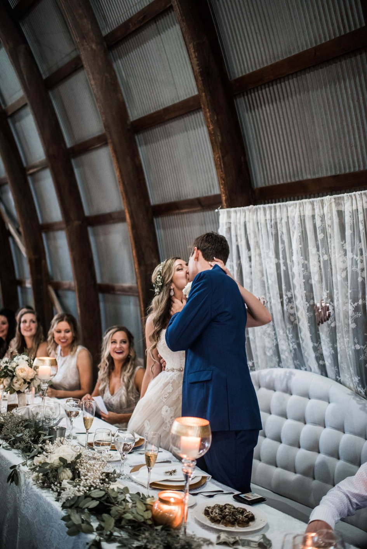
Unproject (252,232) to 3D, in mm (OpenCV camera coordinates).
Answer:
(525, -316, 3777)

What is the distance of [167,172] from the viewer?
4.88 metres

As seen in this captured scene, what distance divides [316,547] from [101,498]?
2.73 feet

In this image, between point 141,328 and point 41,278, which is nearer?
point 141,328

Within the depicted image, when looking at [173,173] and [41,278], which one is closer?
[173,173]

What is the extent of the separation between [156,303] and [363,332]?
1.35m

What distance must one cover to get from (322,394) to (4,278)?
22.9 feet

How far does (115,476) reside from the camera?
194 cm

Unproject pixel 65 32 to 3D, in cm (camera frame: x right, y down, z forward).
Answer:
(-125, -258, 529)

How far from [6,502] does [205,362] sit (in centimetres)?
113

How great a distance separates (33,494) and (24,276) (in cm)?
709

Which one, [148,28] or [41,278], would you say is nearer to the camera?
[148,28]

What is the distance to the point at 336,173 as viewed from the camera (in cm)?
341

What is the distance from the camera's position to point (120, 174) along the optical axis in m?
4.91

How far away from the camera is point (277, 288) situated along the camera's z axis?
11.9 ft

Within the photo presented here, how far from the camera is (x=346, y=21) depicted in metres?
3.09

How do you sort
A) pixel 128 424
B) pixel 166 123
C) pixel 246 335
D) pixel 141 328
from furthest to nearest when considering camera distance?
pixel 141 328, pixel 166 123, pixel 246 335, pixel 128 424

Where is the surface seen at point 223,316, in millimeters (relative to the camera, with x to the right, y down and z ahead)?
(200, 212, 2508)

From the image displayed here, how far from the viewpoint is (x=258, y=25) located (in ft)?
11.9

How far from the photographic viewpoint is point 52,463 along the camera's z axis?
2.01 metres

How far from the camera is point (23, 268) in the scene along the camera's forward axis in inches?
341

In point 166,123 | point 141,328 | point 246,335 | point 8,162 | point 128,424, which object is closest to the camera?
point 128,424

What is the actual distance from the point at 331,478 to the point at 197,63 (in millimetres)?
3024
